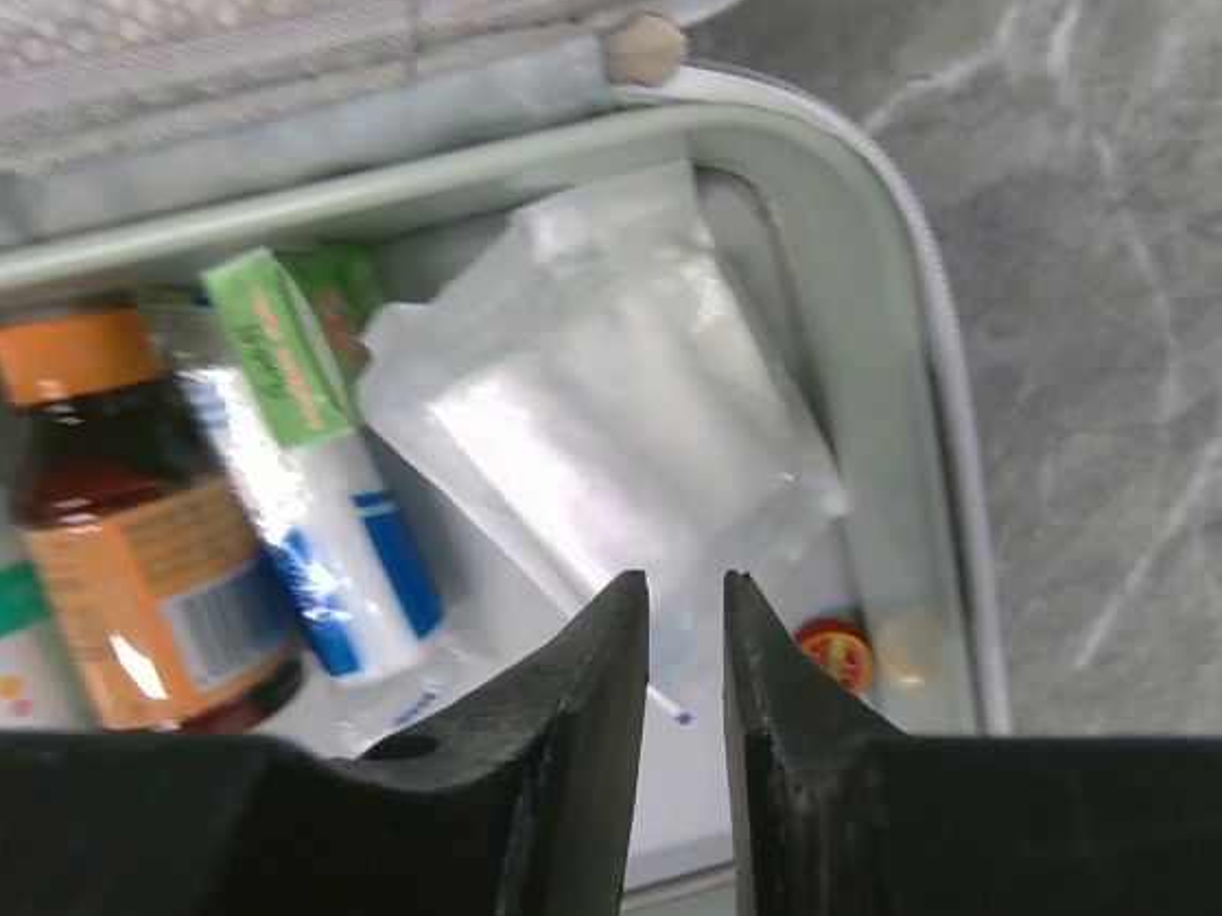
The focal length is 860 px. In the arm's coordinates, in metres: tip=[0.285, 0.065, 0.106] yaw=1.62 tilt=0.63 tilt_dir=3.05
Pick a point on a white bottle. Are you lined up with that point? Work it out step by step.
White bottle: at (38, 691)
Spot straight below the gripper: (671, 507)
Offset right in the image ≈ -0.143 m
Offset up in the image ≈ -0.038 m
Image right, in the arm's axes = (cos(yaw), sin(yaw)) = (cos(1.62), sin(1.62)) = (-0.049, 0.999)
Image up, in the arm's axes = (-sin(yaw), cos(yaw)) = (-0.999, -0.049)
Move = offset right × image right + offset up × image up = -0.143 × (-0.049, 0.999) + (-0.038) × (-0.999, -0.049) = (0.045, -0.141) m
Goal = tip + move = (0.285, 0.065) + (0.045, -0.141) = (0.330, -0.076) m
Length of the move = √(0.045² + (-0.141)²) = 0.148 m
Lined up (within 0.02 m)? 0.148 ≥ 0.02, so no
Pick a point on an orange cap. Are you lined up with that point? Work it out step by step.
Orange cap: at (92, 353)
Spot straight below the gripper: (671, 507)
Offset right in the image ≈ -0.120 m
Offset up in the image ≈ 0.037 m
Image right, in the arm's axes = (cos(yaw), sin(yaw)) = (cos(1.62), sin(1.62)) = (-0.049, 0.999)
Image up, in the arm's axes = (-sin(yaw), cos(yaw)) = (-0.999, -0.049)
Move = offset right × image right + offset up × image up = -0.120 × (-0.049, 0.999) + 0.037 × (-0.999, -0.049) = (-0.031, -0.122) m
Goal = tip + move = (0.285, 0.065) + (-0.031, -0.122) = (0.254, -0.057) m
Length of the move = √((-0.031)² + (-0.122)²) = 0.126 m
Lined up (within 0.02 m)? 0.126 ≥ 0.02, so no
